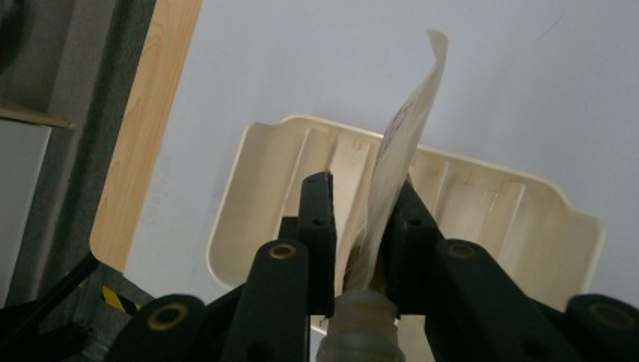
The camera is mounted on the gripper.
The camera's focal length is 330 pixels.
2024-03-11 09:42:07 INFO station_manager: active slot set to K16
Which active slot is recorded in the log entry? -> The active slot recorded in the log entry is K16.
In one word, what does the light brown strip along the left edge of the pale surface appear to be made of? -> Wood
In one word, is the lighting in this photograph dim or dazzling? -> Dim
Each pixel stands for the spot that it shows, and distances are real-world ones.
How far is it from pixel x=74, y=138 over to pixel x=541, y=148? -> 142.7 cm.
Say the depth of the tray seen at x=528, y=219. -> 25.7 cm.
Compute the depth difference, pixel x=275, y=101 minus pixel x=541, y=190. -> 10.1 cm.
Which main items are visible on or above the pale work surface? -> Cream tray, thin pale item, black gripper
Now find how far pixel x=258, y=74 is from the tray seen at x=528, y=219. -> 27.9 cm.
